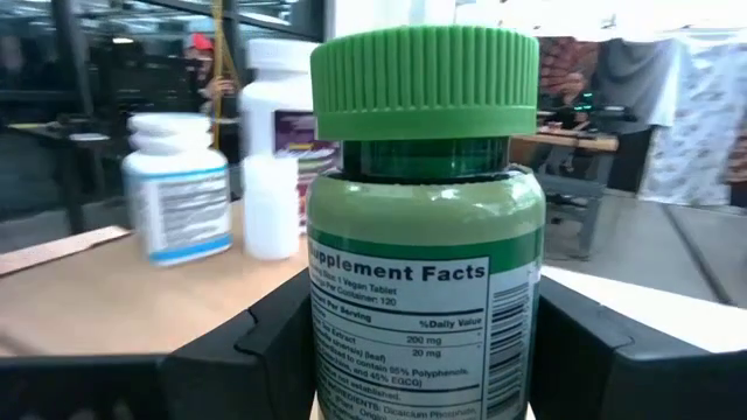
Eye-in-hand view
**Question:** Am I, at my fingertips, closer than 100 mm to the green-capped plastic pill bottle @ (x=426, y=215)?
A) Yes
B) No
**Answer:** A

